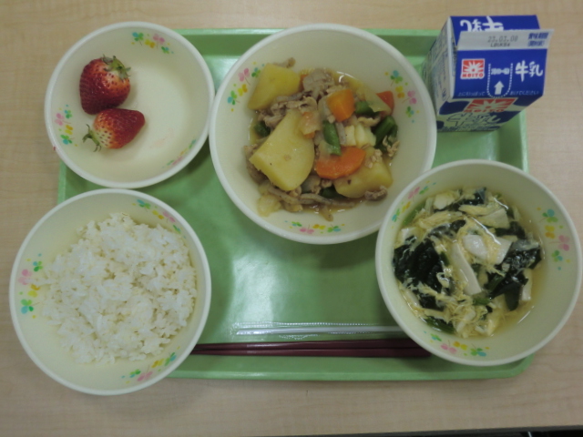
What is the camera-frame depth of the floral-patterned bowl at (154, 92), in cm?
34.7
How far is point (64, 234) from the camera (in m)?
0.295
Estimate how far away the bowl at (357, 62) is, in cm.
33.2
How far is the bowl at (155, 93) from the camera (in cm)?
34.7
